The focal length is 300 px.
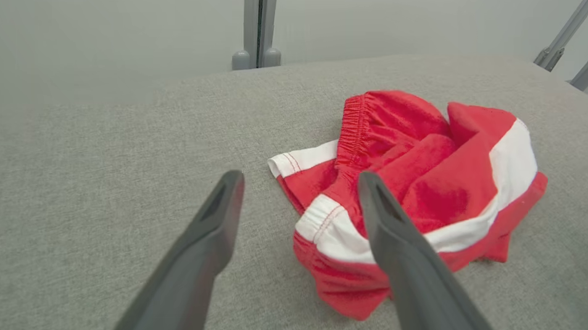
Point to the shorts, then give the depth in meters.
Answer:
[458, 186], 0.168 meters

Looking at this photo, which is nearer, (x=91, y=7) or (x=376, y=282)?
(x=376, y=282)

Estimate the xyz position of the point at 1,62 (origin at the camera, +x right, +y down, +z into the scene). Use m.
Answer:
(-0.480, -0.169, 0.496)

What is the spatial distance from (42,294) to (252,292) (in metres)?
0.115

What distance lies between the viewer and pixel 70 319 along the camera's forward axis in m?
0.163

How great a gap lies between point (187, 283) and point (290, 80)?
0.314 m

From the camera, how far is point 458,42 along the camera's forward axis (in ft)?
2.774

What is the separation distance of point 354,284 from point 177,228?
122mm

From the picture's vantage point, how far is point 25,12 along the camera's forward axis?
46.2cm

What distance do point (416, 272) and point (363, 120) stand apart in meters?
0.193

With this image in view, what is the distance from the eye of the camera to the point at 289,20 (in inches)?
24.74

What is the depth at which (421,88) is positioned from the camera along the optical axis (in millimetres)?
367

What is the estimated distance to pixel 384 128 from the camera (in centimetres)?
24.3

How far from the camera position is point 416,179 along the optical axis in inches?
7.16

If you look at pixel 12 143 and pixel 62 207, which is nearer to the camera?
pixel 62 207

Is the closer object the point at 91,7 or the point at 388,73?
the point at 388,73

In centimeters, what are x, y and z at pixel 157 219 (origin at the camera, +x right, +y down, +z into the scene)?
(-9.0, 3.6, 20.7)

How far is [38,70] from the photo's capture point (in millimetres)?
526
